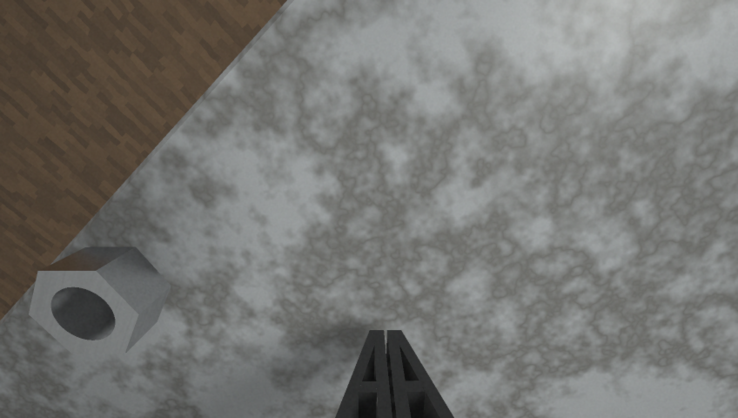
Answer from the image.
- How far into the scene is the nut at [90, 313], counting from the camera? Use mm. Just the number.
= 114
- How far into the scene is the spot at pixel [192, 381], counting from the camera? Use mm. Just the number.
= 133
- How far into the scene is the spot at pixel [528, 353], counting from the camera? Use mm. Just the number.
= 123
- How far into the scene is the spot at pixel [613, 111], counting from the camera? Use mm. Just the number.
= 93
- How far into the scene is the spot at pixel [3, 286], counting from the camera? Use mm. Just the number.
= 849
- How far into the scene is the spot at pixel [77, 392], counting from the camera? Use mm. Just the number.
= 138
